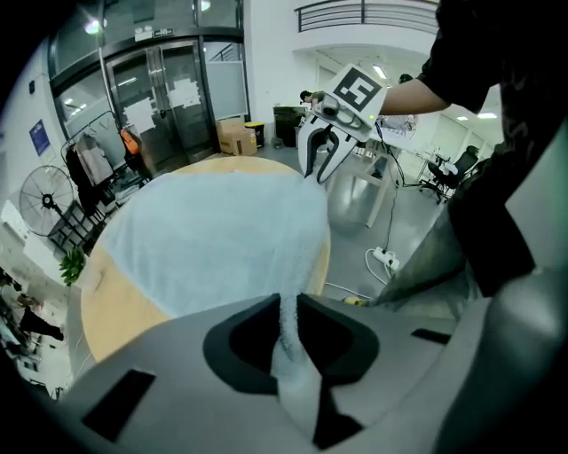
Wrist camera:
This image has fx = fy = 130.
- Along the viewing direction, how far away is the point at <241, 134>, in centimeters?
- 201.9 cm.
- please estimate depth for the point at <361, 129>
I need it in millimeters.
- 168 mm.
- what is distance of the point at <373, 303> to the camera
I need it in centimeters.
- 56.3 cm.
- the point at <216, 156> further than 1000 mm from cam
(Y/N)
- Y.
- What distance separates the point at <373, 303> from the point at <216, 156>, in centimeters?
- 329.7 cm.
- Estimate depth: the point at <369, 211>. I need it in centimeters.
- 130.9 cm.
